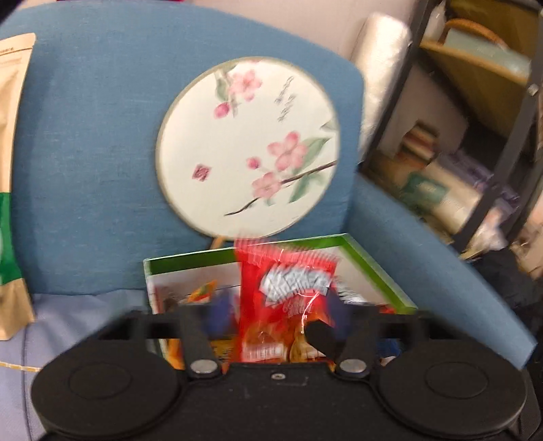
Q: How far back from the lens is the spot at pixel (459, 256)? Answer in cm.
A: 31.4 centimeters
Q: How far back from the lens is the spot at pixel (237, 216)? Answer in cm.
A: 27.7 centimeters
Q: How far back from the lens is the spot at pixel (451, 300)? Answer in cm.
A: 25.1 centimeters
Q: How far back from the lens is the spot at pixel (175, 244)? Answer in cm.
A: 26.6 centimeters
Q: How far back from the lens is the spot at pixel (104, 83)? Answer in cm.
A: 16.4 centimeters
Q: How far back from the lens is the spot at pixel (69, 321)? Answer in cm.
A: 18.7 centimeters
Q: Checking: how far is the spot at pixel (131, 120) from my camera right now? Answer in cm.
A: 19.3 centimeters
